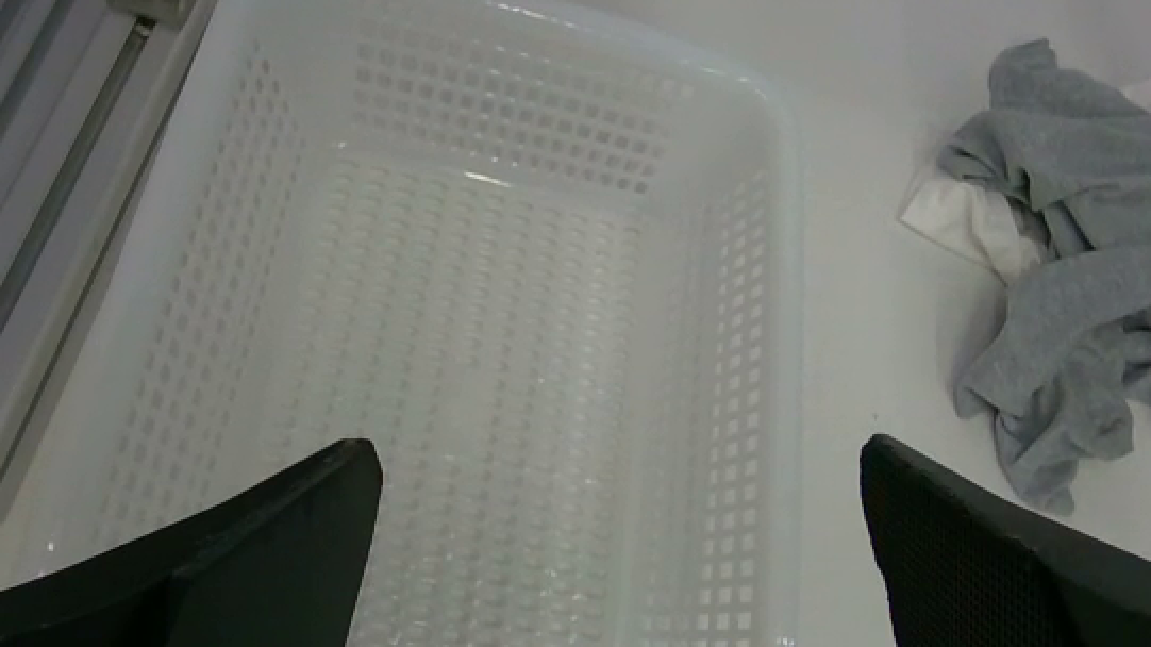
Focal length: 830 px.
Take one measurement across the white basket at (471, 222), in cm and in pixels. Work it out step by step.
True span ≈ 26.7 cm
Edges: (75, 389), (795, 424)
Span in pixels = √((795 − 75)² + (424 − 389)²) = 721 px
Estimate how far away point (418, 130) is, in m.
0.435
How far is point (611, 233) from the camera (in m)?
0.471
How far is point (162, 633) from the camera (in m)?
0.081
